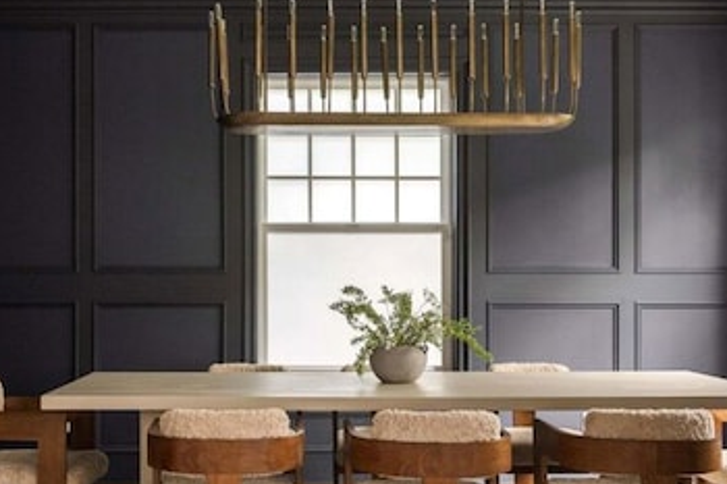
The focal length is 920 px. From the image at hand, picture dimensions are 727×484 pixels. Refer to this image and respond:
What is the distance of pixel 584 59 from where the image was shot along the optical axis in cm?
579

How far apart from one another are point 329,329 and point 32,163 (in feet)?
6.83

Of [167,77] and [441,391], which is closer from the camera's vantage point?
[441,391]

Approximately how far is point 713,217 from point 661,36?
1154mm

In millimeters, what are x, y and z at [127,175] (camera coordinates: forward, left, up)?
(5555, 1438, 404)

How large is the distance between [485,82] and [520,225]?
1735 millimetres

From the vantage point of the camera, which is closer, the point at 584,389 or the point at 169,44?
the point at 584,389

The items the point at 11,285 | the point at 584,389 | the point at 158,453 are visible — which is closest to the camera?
the point at 158,453

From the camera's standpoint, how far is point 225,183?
5565mm

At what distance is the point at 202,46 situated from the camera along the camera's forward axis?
5.60 m

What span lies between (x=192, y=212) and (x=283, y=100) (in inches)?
35.2

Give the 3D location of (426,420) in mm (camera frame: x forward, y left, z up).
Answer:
(3024, -206, -586)

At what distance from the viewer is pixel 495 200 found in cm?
571

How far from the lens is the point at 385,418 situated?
3061mm

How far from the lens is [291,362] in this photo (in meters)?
5.71

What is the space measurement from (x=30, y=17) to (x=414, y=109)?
240 cm

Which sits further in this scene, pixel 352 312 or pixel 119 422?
pixel 119 422

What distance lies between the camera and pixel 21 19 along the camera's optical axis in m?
5.53

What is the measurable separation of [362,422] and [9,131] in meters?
2.77

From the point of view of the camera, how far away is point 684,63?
5.83 m

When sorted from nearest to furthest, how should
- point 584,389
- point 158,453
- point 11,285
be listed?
1. point 158,453
2. point 584,389
3. point 11,285

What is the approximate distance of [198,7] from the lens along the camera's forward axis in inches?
220

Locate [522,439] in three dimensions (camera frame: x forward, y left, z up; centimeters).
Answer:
(430, -73, -92)
